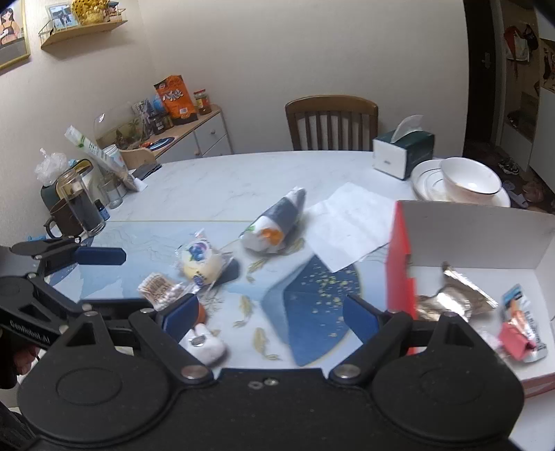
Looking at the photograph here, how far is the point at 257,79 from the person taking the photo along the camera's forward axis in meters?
1.119

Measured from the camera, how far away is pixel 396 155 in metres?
0.468

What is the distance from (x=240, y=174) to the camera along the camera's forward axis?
629mm

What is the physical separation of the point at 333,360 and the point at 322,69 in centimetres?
120.4

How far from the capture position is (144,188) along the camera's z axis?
0.704 metres

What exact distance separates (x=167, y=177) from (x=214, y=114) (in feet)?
2.181

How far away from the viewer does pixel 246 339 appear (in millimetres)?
296

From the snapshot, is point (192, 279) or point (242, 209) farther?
point (242, 209)

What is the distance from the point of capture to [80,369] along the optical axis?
0.148 ft

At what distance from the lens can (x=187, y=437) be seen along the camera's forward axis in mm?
35

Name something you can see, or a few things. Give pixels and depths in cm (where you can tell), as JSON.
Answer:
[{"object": "snack bag", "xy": [278, 222], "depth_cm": 36.9}, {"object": "white bowl", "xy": [472, 180], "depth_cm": 34.5}, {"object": "round wrapped bun", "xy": [201, 260], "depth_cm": 35.8}, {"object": "crumpled foil wrapper", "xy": [454, 298], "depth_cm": 22.8}, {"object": "small printed packet", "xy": [520, 312]}, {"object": "green tissue box", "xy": [402, 153], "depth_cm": 45.2}]

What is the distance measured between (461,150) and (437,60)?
0.494m

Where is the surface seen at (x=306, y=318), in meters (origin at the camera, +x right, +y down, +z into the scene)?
(0.043, 0.100, 0.305)

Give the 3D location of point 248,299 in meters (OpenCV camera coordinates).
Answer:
(-0.032, 0.084, 0.343)

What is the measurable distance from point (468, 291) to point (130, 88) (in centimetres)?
147.3

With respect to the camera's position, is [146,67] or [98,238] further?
[146,67]

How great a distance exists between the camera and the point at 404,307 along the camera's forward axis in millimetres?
196
